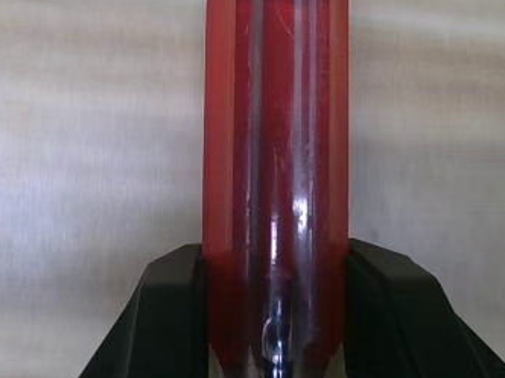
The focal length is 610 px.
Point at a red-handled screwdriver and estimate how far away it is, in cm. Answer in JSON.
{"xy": [271, 236], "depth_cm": 8.9}
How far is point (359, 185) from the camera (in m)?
0.110
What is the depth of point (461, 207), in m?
0.111
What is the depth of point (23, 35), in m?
0.116
